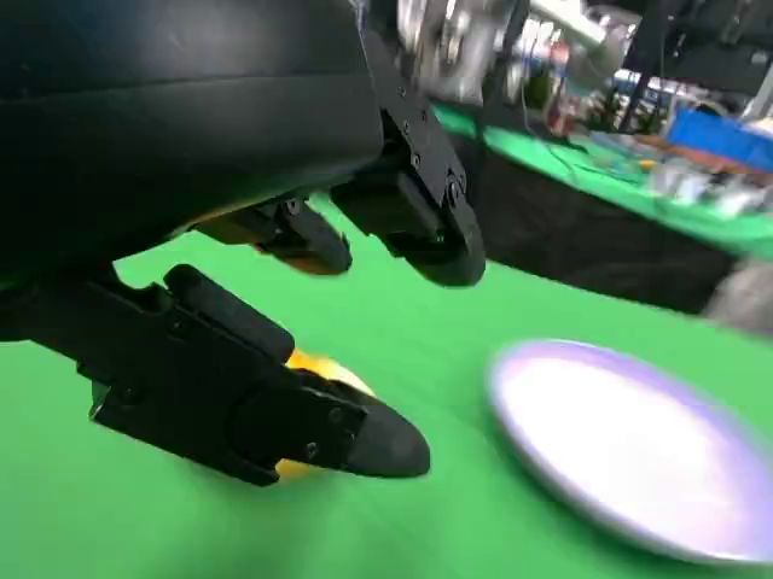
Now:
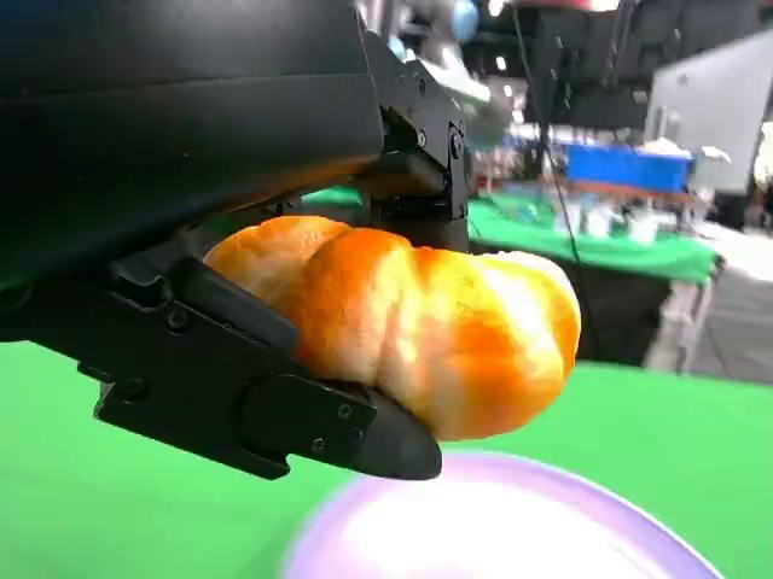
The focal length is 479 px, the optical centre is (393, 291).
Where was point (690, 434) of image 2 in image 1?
[738, 369]
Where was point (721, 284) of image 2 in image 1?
out of view
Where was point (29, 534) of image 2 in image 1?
[315, 325]
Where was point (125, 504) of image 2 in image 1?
[362, 322]
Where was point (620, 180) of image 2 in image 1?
[719, 151]
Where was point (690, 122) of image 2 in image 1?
out of view
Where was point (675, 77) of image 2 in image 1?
out of view
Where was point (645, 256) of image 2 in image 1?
[726, 228]
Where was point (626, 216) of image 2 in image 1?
[718, 187]
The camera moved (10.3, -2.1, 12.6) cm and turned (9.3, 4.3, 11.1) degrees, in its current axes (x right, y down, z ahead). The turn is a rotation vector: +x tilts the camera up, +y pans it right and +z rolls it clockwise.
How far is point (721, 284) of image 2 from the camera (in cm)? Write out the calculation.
Match in image 1: out of view, so can't triangulate
Estimated depth ≈ 94.9 cm
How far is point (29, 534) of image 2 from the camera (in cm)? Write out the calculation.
Match in image 1: (315, 325)
Lens distortion: small
Without the rotation = (315, 325) rotated by (-9.3, -4.3, -11.1) degrees = (291, 424)
Shift in x = 291 - 29 = 262 px
Pixels from centre = 291 - 393 = -102 px
Depth = (focal length · move right - pixels from centre · move ahead) / shift = (479 · 10.3 - (-102) · 12.6) / 262 = (4933.7 - (-1285.2)) / 262 = 6218.9 / 262 = 23.7 cm
